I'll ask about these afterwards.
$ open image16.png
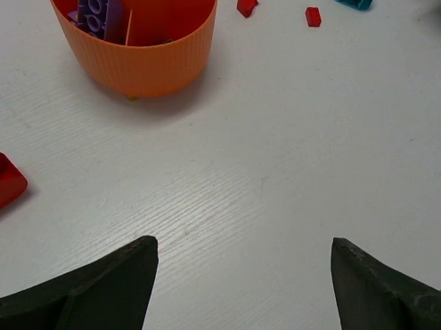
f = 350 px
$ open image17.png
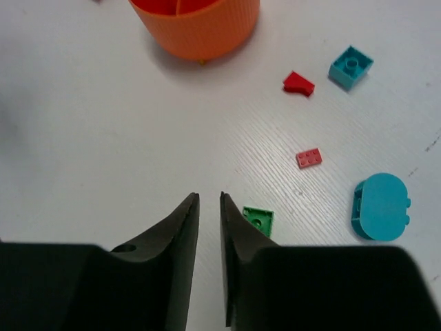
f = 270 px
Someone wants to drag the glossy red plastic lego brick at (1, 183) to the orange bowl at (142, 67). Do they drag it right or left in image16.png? right
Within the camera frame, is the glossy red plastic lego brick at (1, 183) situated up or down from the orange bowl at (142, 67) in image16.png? down
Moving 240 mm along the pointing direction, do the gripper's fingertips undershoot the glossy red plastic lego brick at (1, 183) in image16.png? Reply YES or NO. NO
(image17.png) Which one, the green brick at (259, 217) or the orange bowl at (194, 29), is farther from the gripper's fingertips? the orange bowl
